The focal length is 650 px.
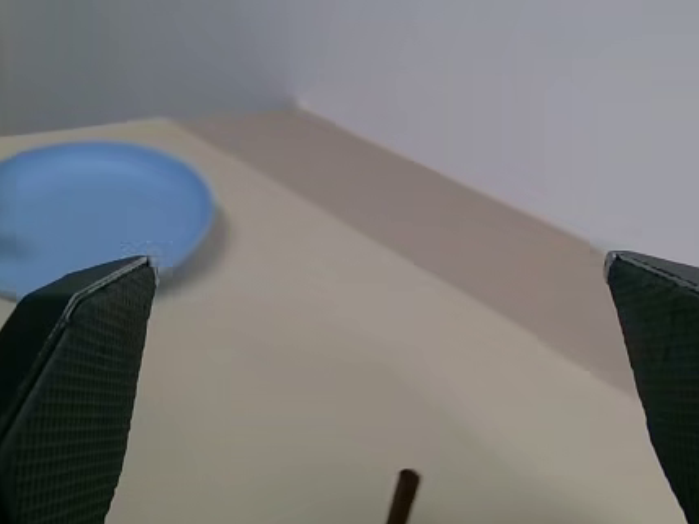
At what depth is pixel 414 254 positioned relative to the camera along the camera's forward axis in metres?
0.565

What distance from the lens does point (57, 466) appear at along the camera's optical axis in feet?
0.216

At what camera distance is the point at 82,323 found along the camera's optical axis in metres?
0.072

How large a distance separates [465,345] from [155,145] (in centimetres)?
42.8

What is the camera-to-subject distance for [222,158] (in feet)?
2.278

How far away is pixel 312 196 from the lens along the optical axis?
645 mm

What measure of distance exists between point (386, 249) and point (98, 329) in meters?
0.495

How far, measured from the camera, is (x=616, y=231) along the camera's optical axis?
24.25 inches

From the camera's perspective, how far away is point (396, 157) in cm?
77.4

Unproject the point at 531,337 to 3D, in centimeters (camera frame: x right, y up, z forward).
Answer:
(13.3, -5.5, 47.8)

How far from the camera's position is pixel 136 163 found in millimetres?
566

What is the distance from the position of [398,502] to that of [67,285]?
0.626ft

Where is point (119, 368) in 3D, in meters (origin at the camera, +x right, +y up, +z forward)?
(-0.030, -0.014, 0.084)

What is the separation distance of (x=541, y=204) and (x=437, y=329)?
253 mm

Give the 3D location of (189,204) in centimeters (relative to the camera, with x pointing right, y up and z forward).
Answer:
(-13.4, 4.8, 53.4)

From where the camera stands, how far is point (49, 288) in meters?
0.077
